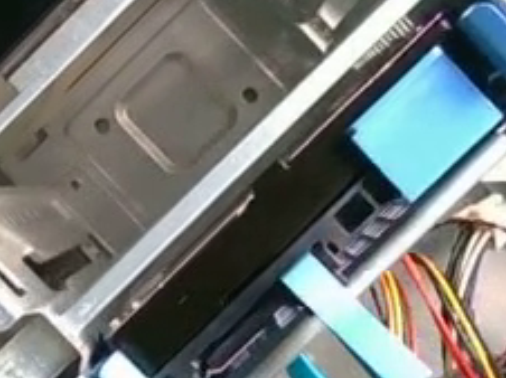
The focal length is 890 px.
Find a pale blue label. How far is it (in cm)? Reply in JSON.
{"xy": [430, 126], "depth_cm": 18.6}
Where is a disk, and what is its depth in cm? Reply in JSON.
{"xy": [325, 224], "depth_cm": 19.2}
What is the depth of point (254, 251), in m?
0.19
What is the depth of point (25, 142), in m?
0.34
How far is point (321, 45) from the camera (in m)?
0.33
